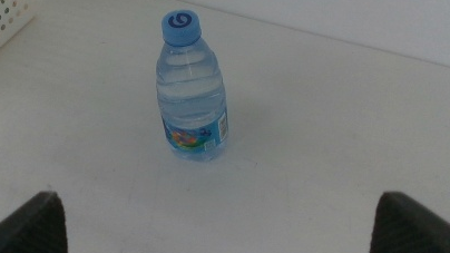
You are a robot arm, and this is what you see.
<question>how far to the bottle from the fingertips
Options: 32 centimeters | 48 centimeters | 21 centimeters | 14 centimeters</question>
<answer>32 centimeters</answer>
